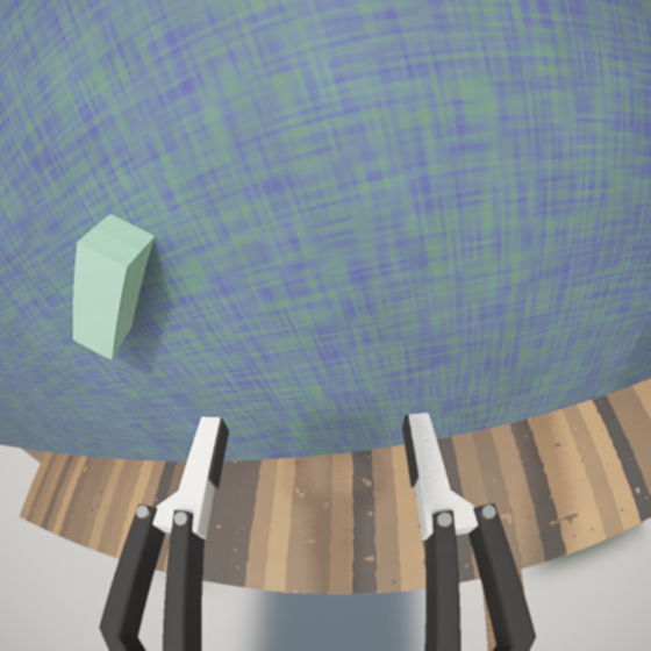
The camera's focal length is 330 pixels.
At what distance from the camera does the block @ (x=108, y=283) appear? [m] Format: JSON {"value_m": 0.147}
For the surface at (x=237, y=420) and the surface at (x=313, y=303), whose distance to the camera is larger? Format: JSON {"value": "surface at (x=237, y=420)"}
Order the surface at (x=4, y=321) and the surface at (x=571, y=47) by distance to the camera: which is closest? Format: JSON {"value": "surface at (x=571, y=47)"}
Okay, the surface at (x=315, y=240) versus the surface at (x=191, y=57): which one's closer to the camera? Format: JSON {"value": "surface at (x=191, y=57)"}
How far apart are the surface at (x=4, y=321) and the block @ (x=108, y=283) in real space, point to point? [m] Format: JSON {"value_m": 0.209}
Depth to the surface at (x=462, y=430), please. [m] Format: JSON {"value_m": 0.287}
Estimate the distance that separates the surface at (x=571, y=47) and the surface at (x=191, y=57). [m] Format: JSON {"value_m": 0.176}
